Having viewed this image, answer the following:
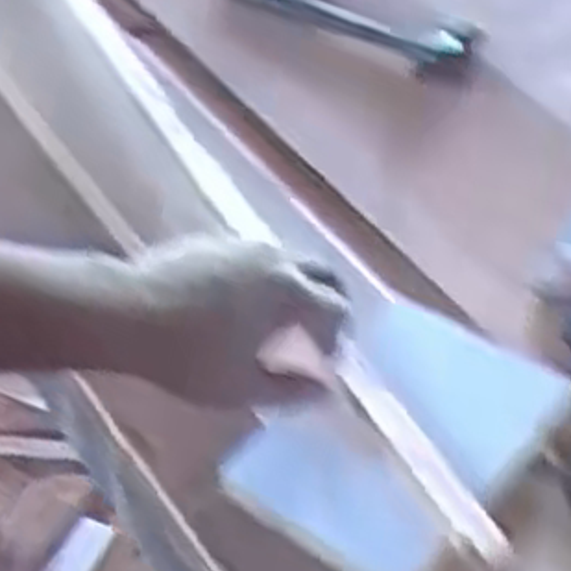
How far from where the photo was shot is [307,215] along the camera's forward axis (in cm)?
93.9

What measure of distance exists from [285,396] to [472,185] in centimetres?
31.9

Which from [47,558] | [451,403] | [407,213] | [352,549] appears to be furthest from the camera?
[47,558]

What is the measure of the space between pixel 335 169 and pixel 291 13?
0.20m

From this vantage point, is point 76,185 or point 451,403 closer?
point 451,403

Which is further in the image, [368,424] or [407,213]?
[407,213]

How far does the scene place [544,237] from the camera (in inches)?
36.24

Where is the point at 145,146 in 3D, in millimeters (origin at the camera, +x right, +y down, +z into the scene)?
(-110, -109, 1010)

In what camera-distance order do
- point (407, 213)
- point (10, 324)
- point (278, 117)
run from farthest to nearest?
point (278, 117)
point (407, 213)
point (10, 324)

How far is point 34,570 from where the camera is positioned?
6.061 feet

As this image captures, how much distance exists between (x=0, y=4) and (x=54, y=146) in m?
0.23

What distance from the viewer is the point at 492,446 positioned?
783mm

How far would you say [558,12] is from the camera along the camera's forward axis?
3.947 feet

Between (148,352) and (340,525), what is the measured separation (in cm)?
15.8

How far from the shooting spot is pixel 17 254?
0.64 m

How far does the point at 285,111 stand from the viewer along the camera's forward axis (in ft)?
3.59

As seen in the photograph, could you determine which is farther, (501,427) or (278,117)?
(278,117)

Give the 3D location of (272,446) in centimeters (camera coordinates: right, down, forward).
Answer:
(-0.7, 9.5, 76.6)

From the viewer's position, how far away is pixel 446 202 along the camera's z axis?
1007 millimetres

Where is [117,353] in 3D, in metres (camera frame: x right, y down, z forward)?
(-0.085, 0.034, 0.663)

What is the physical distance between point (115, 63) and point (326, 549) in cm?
52.3

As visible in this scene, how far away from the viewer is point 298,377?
0.77 metres

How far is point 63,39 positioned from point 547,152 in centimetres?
45.1
